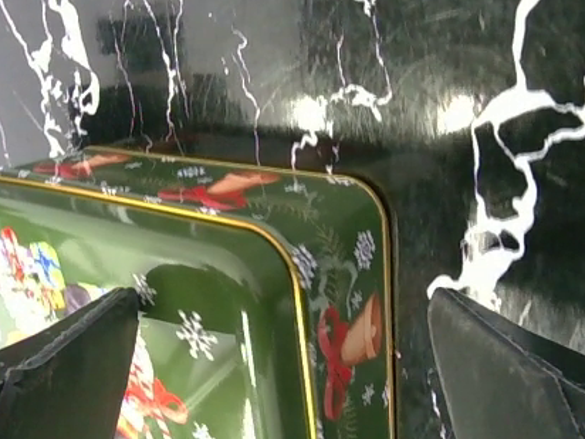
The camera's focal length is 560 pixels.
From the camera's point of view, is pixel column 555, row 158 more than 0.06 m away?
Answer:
yes
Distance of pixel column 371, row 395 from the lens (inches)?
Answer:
6.8 in.
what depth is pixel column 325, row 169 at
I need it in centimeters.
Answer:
Roughly 17.9 cm.
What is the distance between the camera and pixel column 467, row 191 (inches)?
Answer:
5.9 in, roughly.
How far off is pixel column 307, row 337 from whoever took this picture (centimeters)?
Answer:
Estimated at 13.8 cm.
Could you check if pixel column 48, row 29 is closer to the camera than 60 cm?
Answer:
yes
